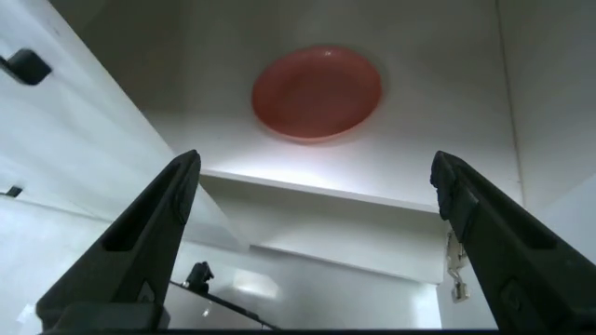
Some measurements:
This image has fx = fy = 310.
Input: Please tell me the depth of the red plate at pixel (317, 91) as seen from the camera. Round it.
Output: In camera coordinates, the red plate at pixel (317, 91) has a depth of 39cm.
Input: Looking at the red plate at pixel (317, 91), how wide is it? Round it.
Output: The red plate at pixel (317, 91) has a width of 16cm.
